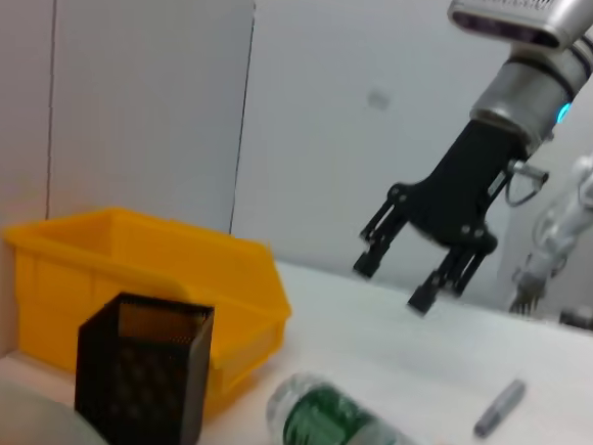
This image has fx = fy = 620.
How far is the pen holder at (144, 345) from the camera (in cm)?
41.3
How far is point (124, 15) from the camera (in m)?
0.637
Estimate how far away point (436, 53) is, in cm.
85.3
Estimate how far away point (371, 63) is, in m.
0.880
